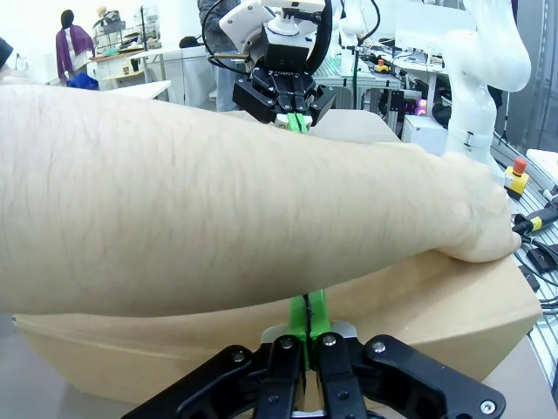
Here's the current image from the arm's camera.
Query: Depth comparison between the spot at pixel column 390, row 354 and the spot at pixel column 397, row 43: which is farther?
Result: the spot at pixel column 397, row 43
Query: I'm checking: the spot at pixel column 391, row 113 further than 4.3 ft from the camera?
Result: yes
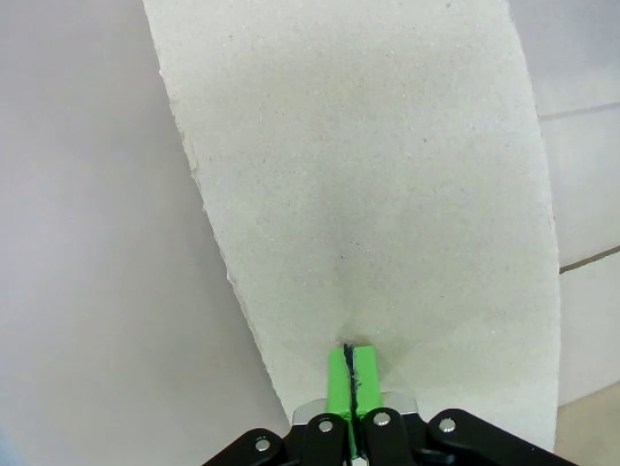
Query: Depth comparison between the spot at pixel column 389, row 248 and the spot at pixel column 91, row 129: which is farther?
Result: the spot at pixel column 91, row 129
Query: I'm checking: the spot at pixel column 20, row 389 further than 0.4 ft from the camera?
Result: yes
